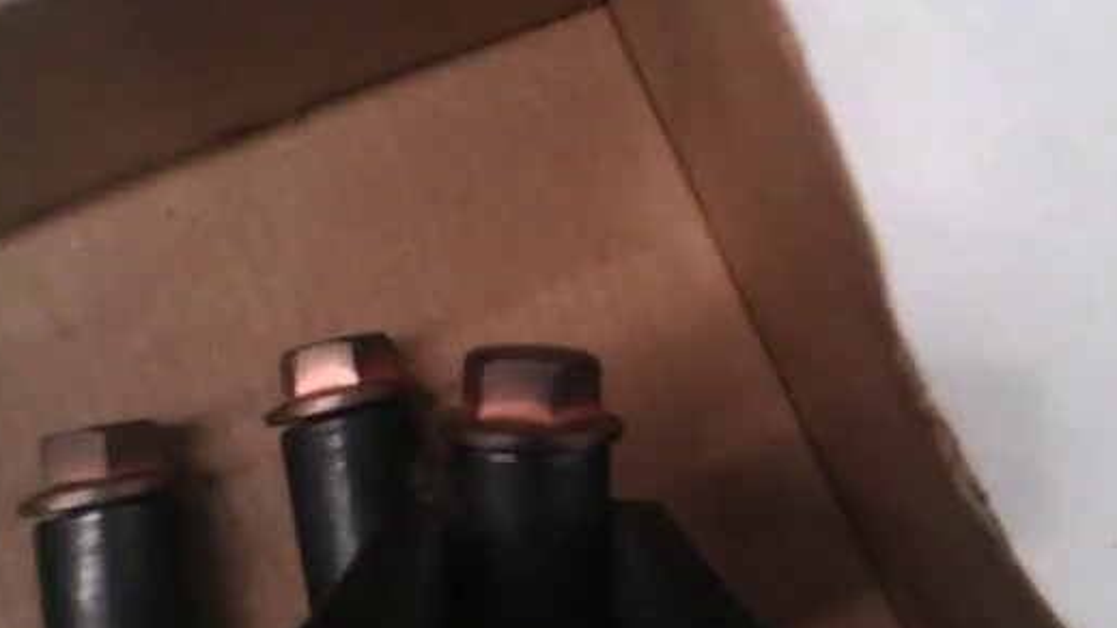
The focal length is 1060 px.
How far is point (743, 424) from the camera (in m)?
0.155
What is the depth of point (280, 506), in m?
0.149
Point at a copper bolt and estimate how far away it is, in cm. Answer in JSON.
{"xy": [343, 373], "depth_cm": 13.5}
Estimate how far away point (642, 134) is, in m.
0.163
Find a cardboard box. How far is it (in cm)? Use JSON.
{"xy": [455, 89], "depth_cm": 16.2}
